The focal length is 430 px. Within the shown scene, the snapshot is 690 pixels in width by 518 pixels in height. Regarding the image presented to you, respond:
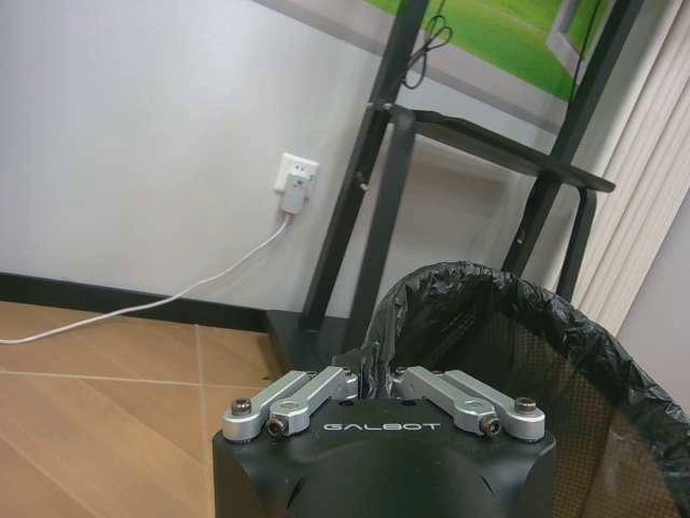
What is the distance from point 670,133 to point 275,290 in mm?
1097

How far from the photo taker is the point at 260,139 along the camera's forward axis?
0.903 metres

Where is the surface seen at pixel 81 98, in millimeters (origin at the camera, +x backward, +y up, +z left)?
(-773, 305, 483)

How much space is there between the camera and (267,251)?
998 millimetres

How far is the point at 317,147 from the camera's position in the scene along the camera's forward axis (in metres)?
0.949

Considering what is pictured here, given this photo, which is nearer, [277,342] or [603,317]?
[277,342]

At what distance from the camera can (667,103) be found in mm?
1060

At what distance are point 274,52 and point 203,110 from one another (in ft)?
0.607

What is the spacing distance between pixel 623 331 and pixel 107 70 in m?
1.528

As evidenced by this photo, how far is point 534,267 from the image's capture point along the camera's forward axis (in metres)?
1.184

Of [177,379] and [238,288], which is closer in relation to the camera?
[177,379]

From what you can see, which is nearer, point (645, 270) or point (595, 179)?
point (595, 179)

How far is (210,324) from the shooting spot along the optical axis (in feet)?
3.309

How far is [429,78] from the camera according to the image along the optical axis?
3.209 feet

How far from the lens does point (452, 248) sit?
117.6cm

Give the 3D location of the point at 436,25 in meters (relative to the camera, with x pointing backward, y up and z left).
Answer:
(-0.943, 0.536, -0.203)

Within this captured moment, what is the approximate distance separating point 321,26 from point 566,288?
2.575 feet
